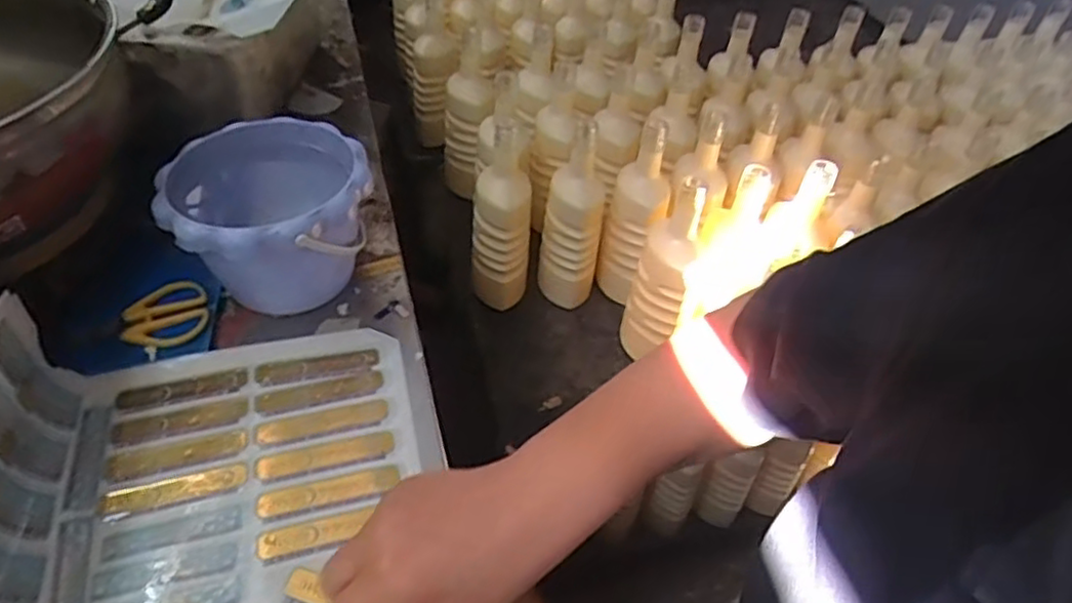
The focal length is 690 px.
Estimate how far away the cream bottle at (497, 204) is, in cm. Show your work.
Edges: (504, 121), (498, 310)
Real span ≈ 24.0 cm
Span in pixels = √((504 - 498)² + (310 - 121)²) = 189 px
Depth = focal length × real span / span in pixels = 690 × 24.0 / 189 = 87.6 cm
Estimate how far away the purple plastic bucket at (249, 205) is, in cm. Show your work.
Edges: (155, 188), (373, 188)
Real span ≈ 18.2 cm
Span in pixels = 373 - 155 = 218 px
Depth = focal length × real span / span in pixels = 690 × 18.2 / 218 = 57.6 cm
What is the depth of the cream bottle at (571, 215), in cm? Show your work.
Edges: (589, 121), (561, 308)
Real span ≈ 24.2 cm
Span in pixels = √((589 - 561)² + (308 - 121)²) = 189 px
Depth = focal length × real span / span in pixels = 690 × 24.2 / 189 = 88.3 cm
